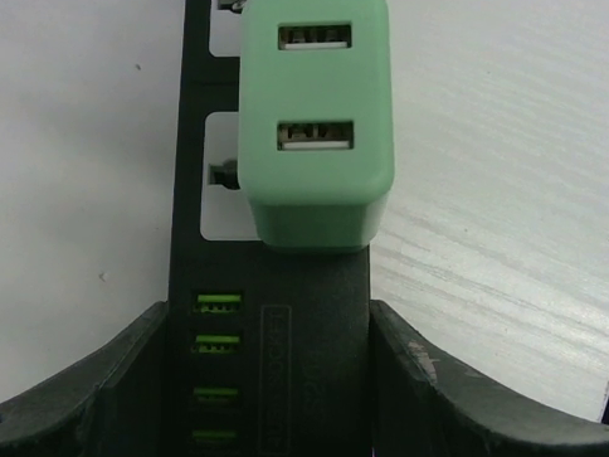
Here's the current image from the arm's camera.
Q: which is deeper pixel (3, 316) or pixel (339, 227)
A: It's pixel (3, 316).
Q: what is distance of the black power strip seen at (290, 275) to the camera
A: It's 0.127 m away.
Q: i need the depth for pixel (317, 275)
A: Approximately 0.127 m.
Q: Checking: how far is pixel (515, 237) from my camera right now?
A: The depth is 0.168 m.
